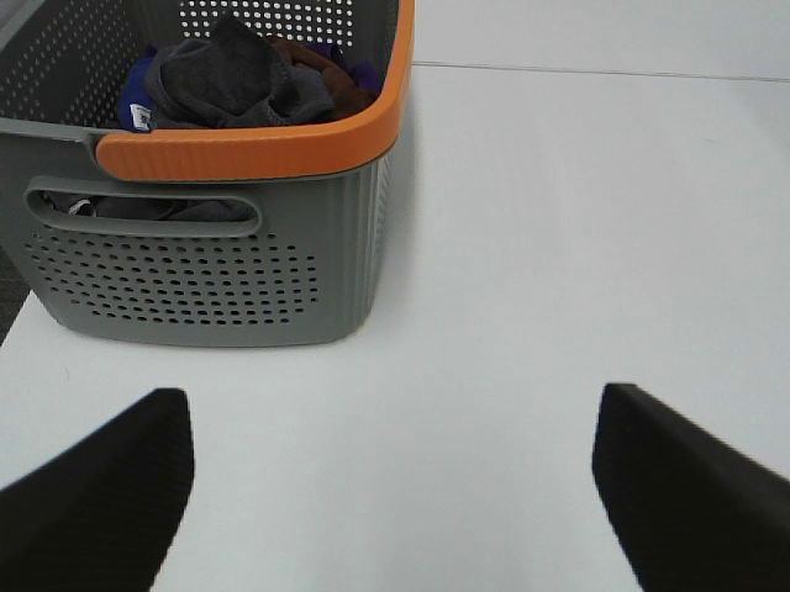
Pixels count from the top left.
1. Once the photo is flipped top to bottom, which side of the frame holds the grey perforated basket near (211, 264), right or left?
left
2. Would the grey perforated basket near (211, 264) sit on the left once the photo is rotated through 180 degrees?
no
